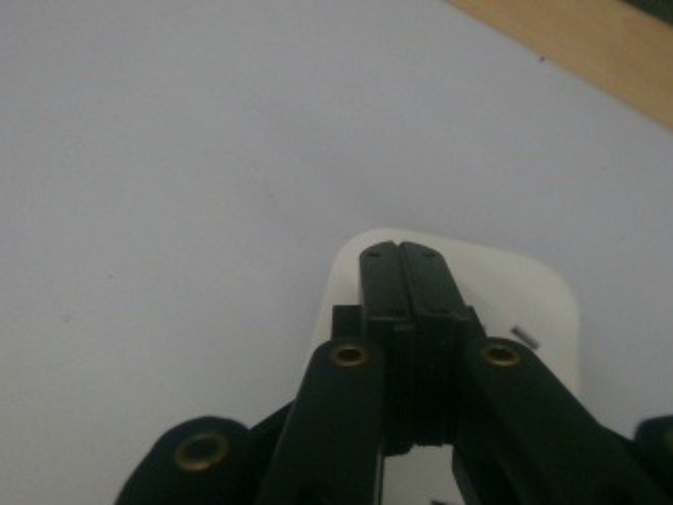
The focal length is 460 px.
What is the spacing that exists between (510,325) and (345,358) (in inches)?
2.56

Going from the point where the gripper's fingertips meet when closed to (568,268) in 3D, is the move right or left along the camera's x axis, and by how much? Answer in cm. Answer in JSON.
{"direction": "right", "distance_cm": 7.2}

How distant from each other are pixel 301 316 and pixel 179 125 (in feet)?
0.32

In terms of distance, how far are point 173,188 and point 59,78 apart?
82mm

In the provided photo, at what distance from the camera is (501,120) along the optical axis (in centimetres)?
19.5

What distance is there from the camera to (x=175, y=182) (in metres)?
0.18

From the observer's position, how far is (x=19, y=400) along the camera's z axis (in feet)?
0.46

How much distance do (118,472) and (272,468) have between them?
0.348 feet

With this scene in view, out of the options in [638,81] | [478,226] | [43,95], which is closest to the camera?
[478,226]

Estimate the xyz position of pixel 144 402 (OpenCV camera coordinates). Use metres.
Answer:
(-0.059, 0.046, 0.141)

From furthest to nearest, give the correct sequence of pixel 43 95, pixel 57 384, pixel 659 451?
1. pixel 43 95
2. pixel 57 384
3. pixel 659 451

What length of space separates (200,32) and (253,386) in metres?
0.17

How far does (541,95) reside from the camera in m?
0.20

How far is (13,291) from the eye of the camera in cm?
15.6

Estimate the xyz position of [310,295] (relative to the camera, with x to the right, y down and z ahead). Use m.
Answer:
(-0.009, 0.015, 0.157)

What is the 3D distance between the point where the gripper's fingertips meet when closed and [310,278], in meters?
0.05

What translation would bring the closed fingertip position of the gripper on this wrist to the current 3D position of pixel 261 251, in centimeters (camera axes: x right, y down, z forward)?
(-3.8, -0.7, 5.3)

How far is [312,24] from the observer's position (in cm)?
22.1

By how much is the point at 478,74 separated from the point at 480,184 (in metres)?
0.06

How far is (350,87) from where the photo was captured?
0.20 m

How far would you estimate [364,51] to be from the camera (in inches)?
8.41

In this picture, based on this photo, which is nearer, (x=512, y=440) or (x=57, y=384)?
(x=512, y=440)

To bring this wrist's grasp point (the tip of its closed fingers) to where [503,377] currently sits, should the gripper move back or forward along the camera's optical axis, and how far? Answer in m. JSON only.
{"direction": "back", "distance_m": 0.048}

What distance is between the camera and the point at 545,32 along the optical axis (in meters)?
0.25

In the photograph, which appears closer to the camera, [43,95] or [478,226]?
[478,226]

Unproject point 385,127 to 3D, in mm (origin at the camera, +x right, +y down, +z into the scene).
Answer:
(21, -53, 192)

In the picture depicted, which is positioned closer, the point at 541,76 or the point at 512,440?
the point at 512,440
